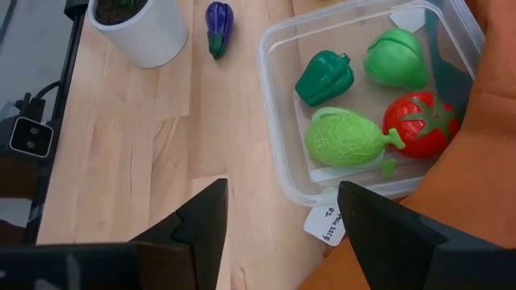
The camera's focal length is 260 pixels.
Panning which way, right or left, would be sensible if you want the white pot at <149, 36> centred in the shot?
Answer: left
Relative to the purple eggplant, is a rightward gripper move in the camera view a move away from or toward it?
Answer: away from
